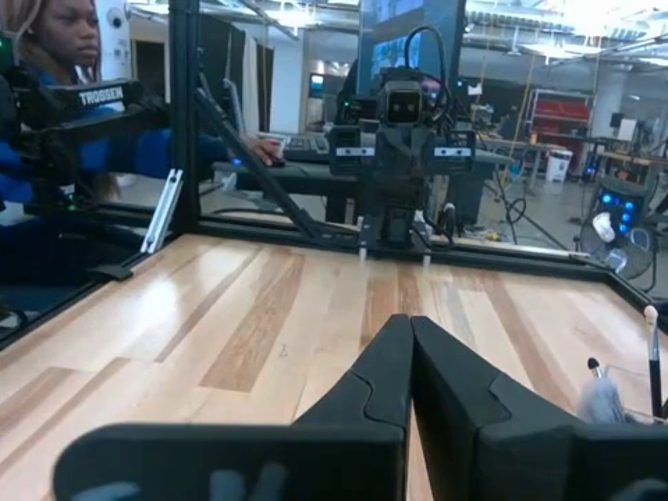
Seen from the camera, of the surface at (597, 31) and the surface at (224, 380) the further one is the surface at (597, 31).
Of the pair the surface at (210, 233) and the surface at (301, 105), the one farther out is the surface at (301, 105).
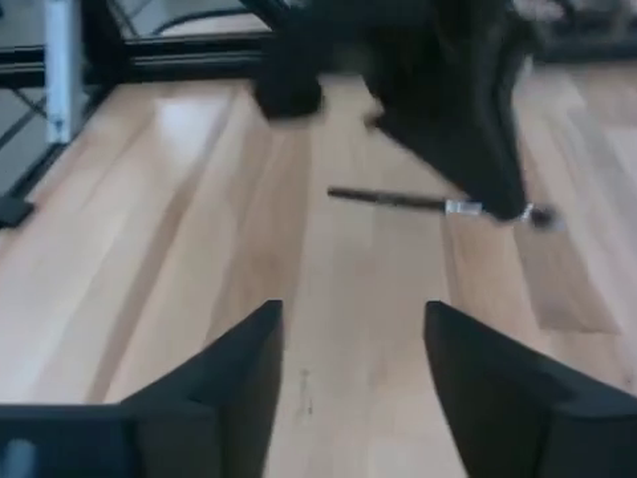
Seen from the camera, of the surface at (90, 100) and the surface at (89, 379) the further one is the surface at (90, 100).
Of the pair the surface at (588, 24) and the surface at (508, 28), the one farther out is the surface at (588, 24).
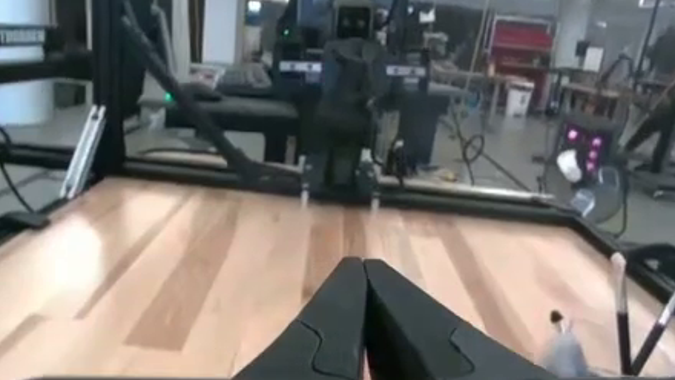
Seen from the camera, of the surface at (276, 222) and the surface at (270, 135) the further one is the surface at (270, 135).
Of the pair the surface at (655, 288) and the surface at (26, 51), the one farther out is the surface at (26, 51).
